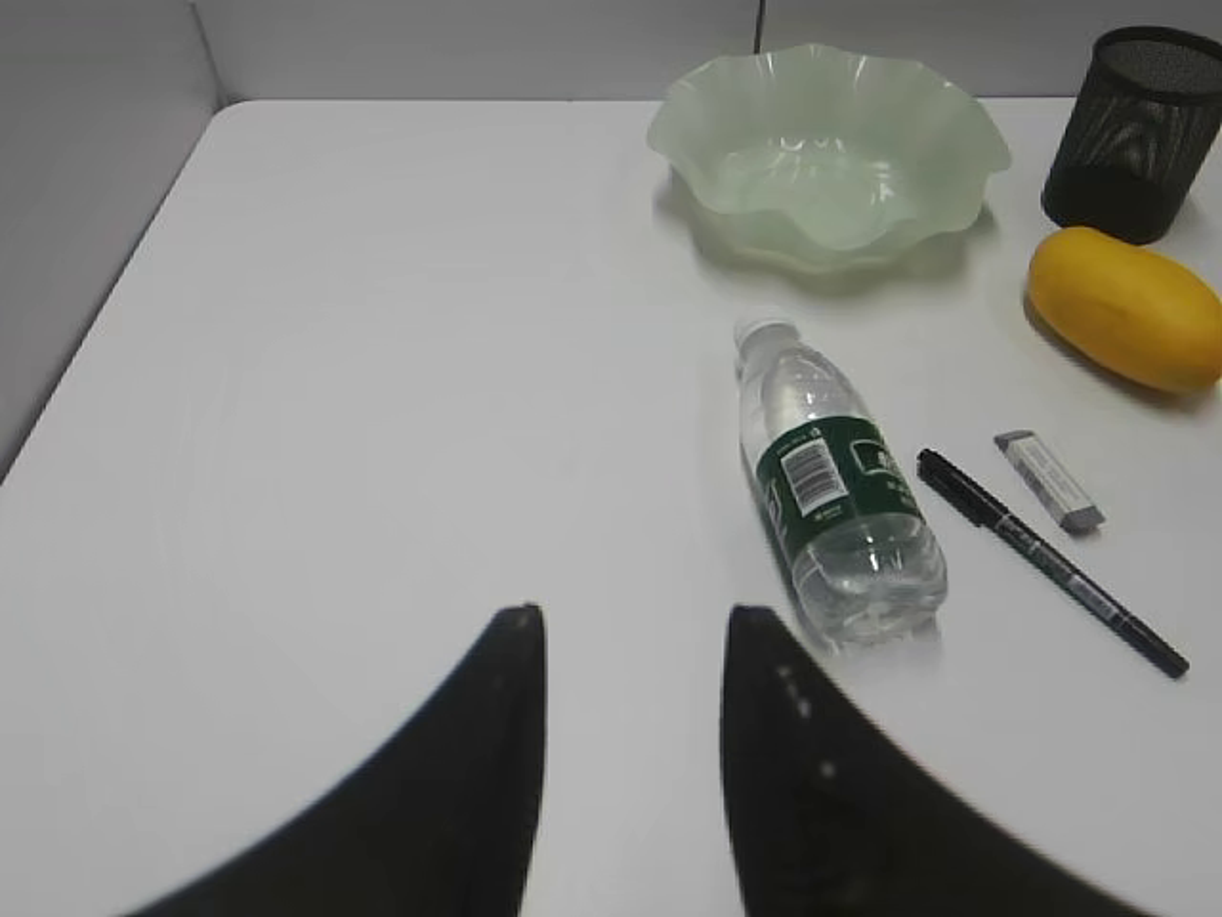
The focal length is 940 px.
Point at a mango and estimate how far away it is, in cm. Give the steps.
Position in the image: (1131, 306)
Opposite edges: (1104, 365), (1154, 253)
Apparent span = √((1154 - 1104)² + (365 - 253)²) = 123 px
Physical span ≈ 6.3 cm
Depth = focal length × physical span / apparent span = 940 × 6.3 / 123 = 48.1 cm
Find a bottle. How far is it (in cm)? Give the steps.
Position in the image: (867, 568)
Opposite edges: (762, 500), (887, 453)
Apparent span = √((887 - 762)² + (500 - 453)²) = 134 px
Physical span ≈ 5.3 cm
Depth = focal length × physical span / apparent span = 940 × 5.3 / 134 = 37.2 cm
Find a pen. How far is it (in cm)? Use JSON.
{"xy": [965, 495], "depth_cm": 42.4}
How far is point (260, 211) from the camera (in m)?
0.592
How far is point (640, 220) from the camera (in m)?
0.583
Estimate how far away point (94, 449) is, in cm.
45.5
